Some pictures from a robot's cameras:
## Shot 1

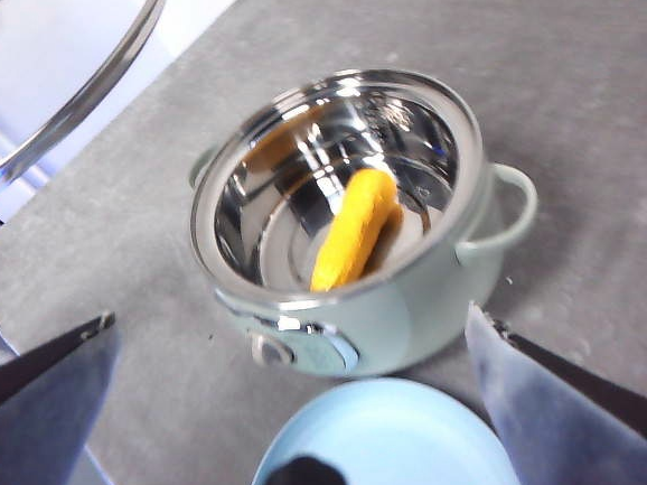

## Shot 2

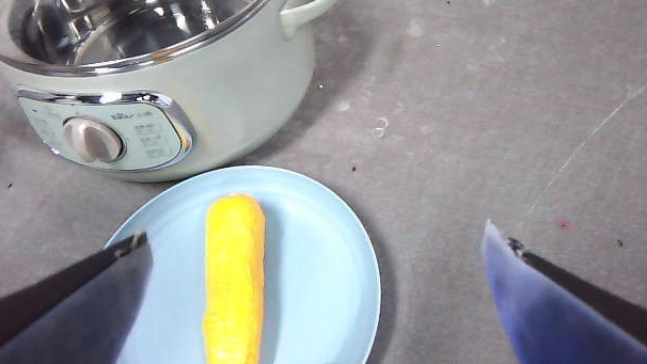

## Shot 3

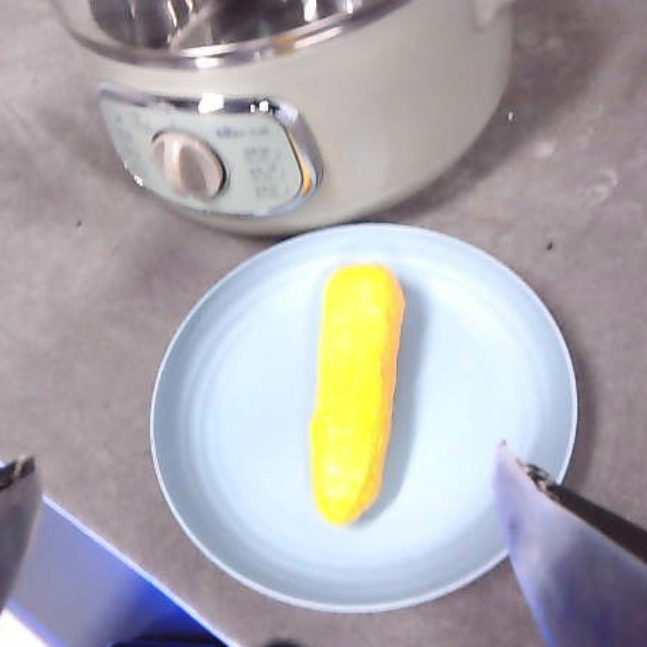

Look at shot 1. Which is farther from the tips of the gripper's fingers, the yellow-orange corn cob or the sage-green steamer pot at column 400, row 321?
yellow-orange corn cob
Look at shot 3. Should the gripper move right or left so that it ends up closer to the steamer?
right
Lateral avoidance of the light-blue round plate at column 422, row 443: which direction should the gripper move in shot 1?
left
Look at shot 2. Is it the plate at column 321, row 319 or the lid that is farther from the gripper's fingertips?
lid
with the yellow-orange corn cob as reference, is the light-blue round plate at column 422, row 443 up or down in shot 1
down
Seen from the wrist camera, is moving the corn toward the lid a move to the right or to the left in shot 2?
left
